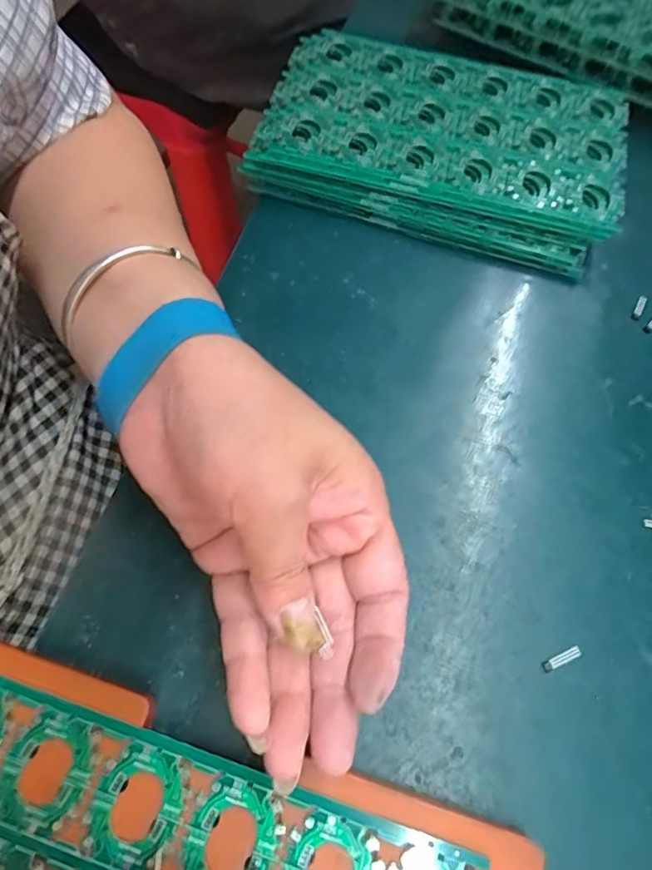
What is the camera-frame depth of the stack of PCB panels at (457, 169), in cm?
33.1
